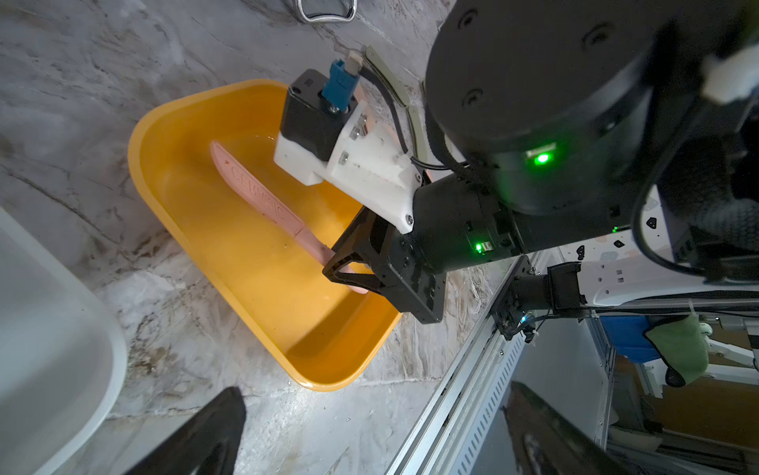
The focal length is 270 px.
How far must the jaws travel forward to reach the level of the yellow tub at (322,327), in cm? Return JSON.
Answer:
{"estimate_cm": 15.4}
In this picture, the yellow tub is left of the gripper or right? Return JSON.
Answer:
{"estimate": "left"}
